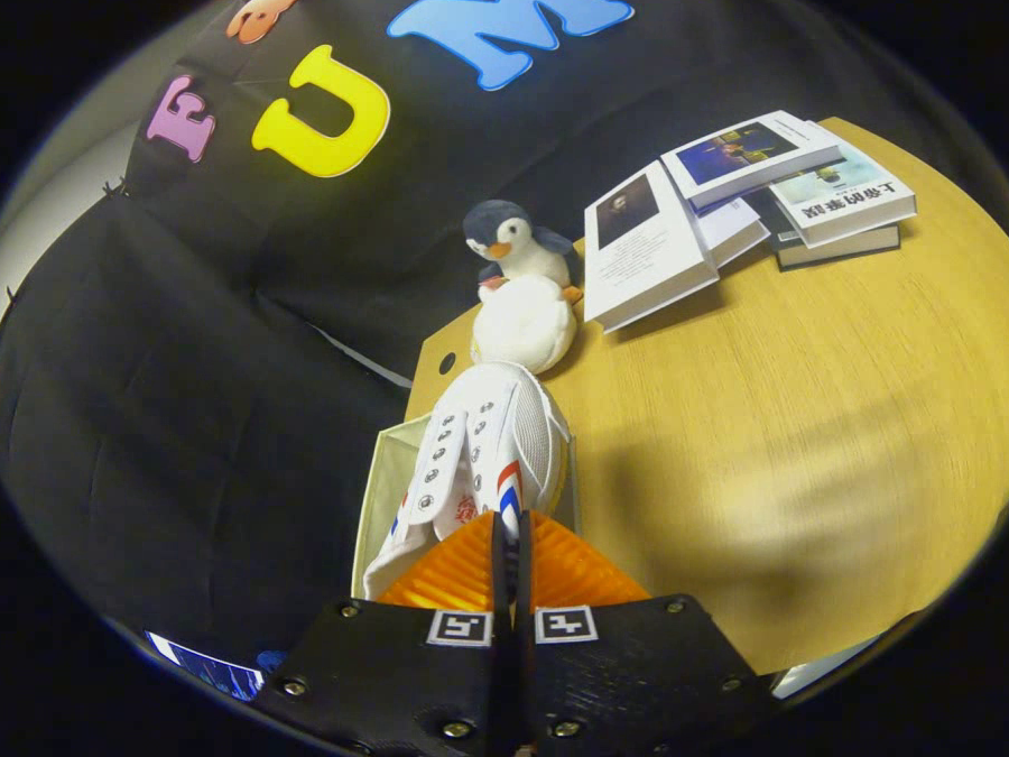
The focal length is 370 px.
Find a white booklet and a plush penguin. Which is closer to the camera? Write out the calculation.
White booklet: at (648, 254), depth ≈ 38.1 cm
Plush penguin: at (524, 248), depth ≈ 51.6 cm
Comparison: 38.1 < 51.6
Answer: white booklet
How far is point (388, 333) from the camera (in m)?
1.05
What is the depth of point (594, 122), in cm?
50.5
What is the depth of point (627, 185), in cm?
49.0
